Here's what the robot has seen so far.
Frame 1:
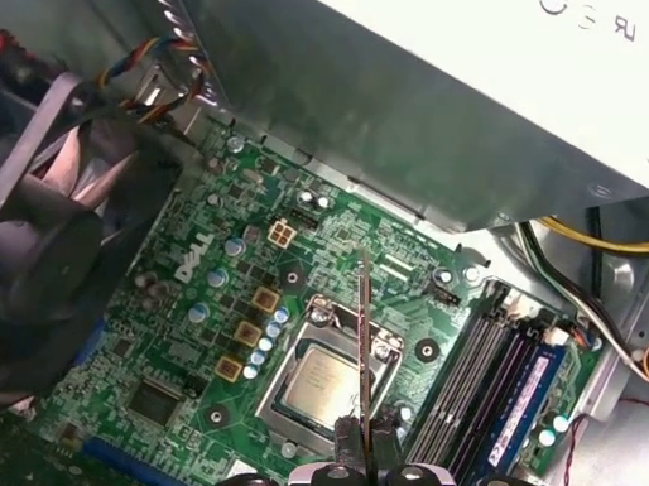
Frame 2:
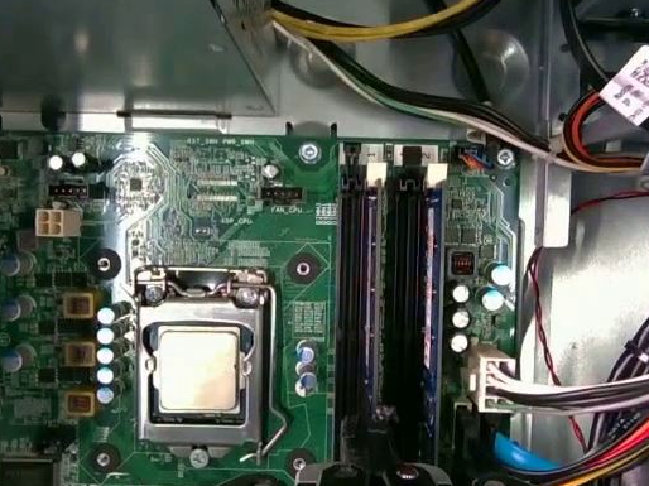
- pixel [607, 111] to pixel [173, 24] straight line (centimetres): 12.7
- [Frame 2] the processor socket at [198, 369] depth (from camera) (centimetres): 18.5
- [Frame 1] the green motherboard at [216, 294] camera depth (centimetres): 24.2
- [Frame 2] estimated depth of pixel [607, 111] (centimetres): 15.1
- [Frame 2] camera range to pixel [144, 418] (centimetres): 18.6
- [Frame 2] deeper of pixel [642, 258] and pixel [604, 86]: pixel [642, 258]
